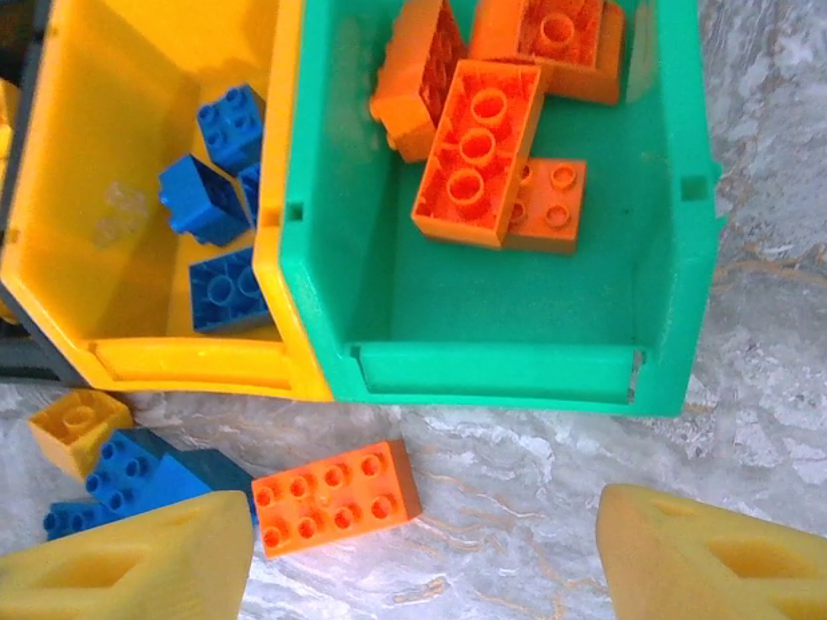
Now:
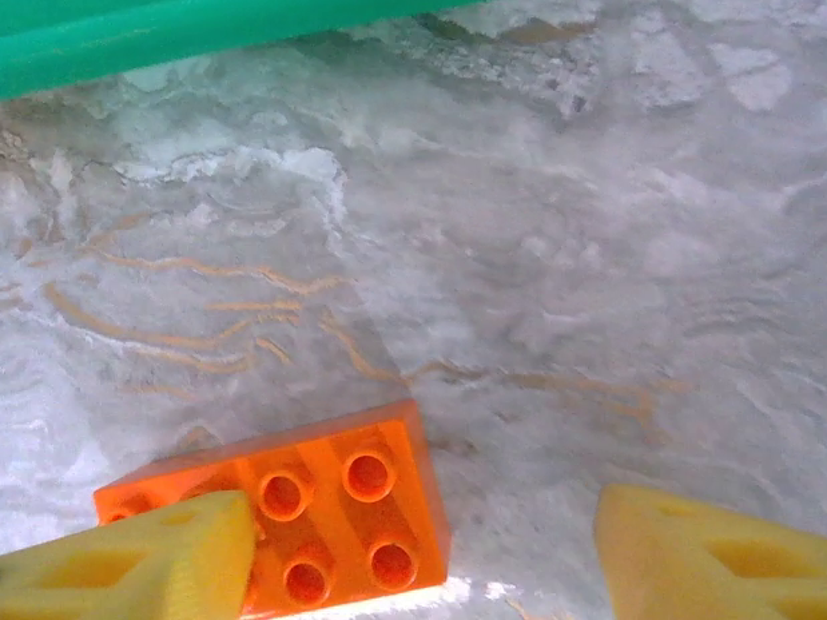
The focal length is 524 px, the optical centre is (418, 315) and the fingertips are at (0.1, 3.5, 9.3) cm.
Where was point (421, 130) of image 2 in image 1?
[602, 443]
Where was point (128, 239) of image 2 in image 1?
[424, 460]
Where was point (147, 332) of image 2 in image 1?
[424, 514]
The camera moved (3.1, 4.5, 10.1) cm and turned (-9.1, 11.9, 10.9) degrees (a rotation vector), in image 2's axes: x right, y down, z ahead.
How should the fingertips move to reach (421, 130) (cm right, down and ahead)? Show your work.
Same point in image 1: (602, 443)
Lens distortion: small
With the camera's turn undone = (602, 443) rotated by (9.1, -11.9, -10.9) degrees = (496, 329)
Disparity in y = 329 - 130 = 199 px
Pixels from centre = 329 - 315 = 14 px
Depth = (focal length · move down - pixels from centre · move ahead) / disparity = (524 · 4.5 - 14 · 10.1) / 199 = (2358 - 141.4) / 199 = 2216.6 / 199 = 11.1 cm
Right of the camera = (x - centre x) · depth / focal length = (421 - 418) · 11.1 / 524 = 0.1 cm
Down from the camera = (y - centre y) · depth / focal length = (130 - 315) · 11.1 / 524 = -3.9 cm
From the fingertips = (right, down, depth) - fingertips = (0.1, -3.9, 11.1) - (0.1, 3.5, 9.3) = (0.0, -7.4, 1.8) cm
Would closing now pinch that exact spot? no
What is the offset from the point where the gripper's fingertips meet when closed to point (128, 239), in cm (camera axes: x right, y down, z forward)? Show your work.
Same point in image 1: (424, 460)
Lens distortion: small
With the camera's turn undone = (424, 460) rotated by (9.1, -11.9, -10.9) degrees = (335, 382)
Disparity in x = 335 - 128 = 207 px
Pixels from centre = 335 - 418 = -83 px
Depth = (focal length · move right - pixels from centre · move ahead) / disparity = (524 · 3.1 - (-83) · 10.1) / 207 = (1624.4 - (-838.3)) / 207 = 2462.7 / 207 = 11.9 cm
Right of the camera = (x - centre x) · depth / focal length = (128 - 418) · 11.9 / 524 = -6.6 cm
Down from the camera = (y - centre y) · depth / focal length = (239 - 315) · 11.9 / 524 = -1.7 cm
From the fingertips = (right, down, depth) - fingertips = (-6.6, -1.7, 11.9) - (0.1, 3.5, 9.3) = (-6.7, -5.2, 2.6) cm
Would closing now pinch that exact spot? no
